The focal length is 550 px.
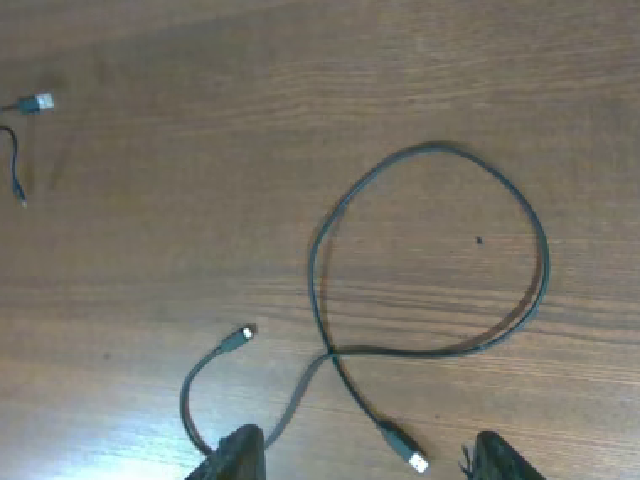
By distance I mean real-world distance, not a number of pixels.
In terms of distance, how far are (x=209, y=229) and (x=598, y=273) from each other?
0.323 m

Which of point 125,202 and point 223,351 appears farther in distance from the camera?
point 125,202

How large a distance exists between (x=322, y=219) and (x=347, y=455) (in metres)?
0.192

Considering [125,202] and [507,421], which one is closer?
[507,421]

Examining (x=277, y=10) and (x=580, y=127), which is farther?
(x=277, y=10)

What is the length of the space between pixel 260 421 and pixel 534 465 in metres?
0.227

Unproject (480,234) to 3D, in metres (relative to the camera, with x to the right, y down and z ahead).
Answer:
(0.118, -0.004, 0.392)

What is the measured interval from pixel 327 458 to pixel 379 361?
0.095m

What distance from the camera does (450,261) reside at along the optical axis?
1.319 feet

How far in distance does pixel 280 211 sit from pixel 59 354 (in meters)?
0.293

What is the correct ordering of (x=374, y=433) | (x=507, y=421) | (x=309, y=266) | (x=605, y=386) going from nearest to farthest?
(x=605, y=386)
(x=507, y=421)
(x=374, y=433)
(x=309, y=266)

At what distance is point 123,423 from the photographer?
21.24 inches

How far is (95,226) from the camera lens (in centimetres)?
56.0

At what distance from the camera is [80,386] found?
22.28 inches

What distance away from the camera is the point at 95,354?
55.8 centimetres

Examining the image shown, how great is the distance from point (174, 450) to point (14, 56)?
0.444 metres

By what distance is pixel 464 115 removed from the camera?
40.0 centimetres

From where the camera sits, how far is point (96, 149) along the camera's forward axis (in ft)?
1.840

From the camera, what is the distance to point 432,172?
0.410 m

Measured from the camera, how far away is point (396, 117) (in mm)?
423

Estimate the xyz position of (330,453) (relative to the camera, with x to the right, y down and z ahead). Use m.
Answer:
(0.010, 0.175, 0.442)

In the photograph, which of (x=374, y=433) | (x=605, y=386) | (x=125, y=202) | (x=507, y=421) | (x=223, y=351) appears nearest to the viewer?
(x=605, y=386)

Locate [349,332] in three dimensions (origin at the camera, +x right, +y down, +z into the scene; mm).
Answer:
(25, 74, 437)
